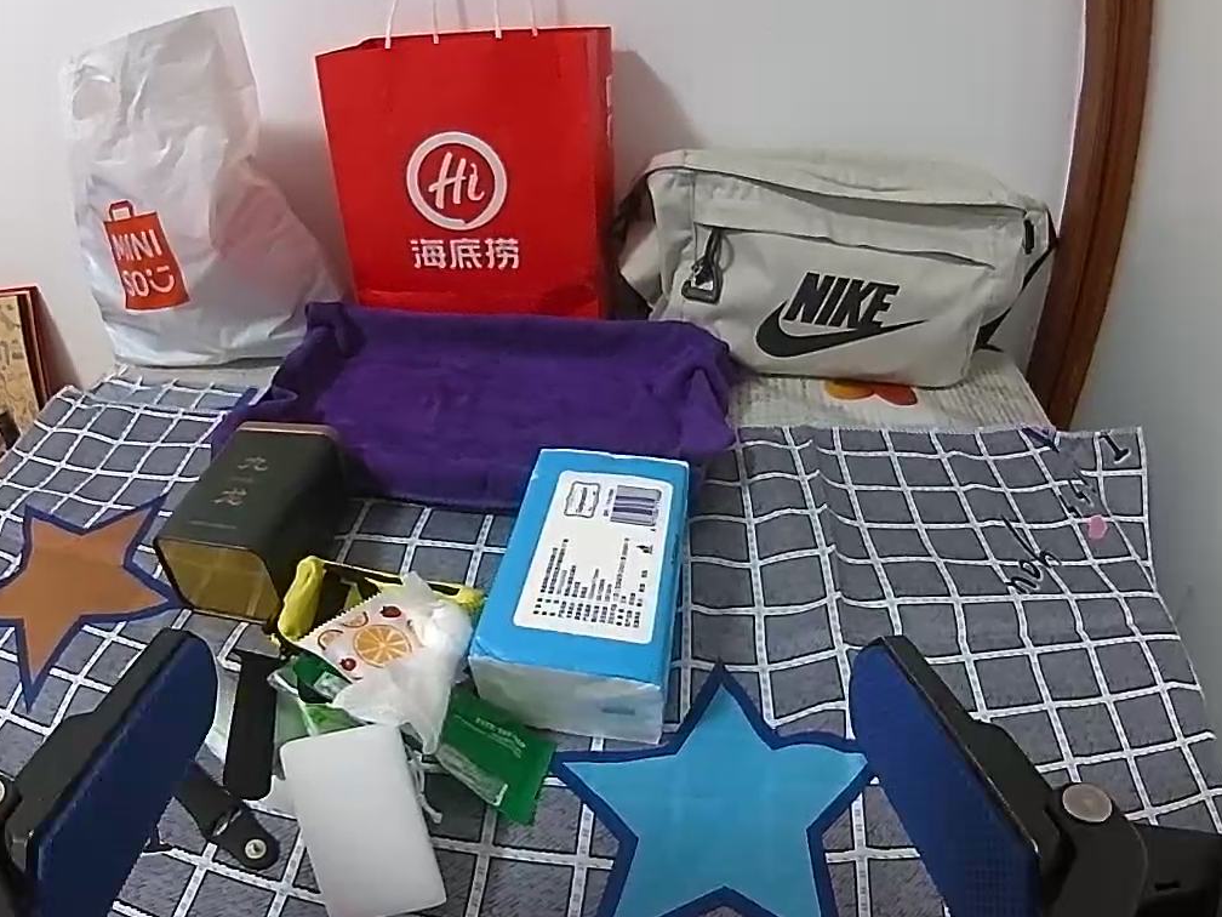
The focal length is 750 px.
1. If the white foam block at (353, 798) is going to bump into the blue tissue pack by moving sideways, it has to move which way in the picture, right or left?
right
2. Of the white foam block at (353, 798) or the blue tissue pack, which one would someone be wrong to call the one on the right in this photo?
the white foam block
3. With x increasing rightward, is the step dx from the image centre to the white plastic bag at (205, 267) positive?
no
